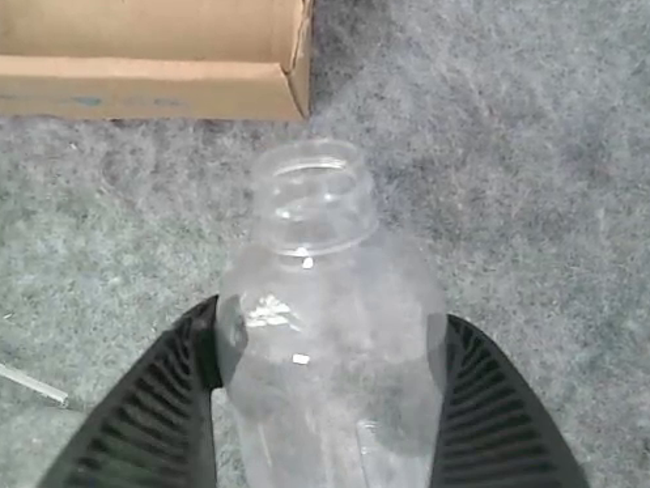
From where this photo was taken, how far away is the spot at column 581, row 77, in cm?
18.8 cm

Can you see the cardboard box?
yes

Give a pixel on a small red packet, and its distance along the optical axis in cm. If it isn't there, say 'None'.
None

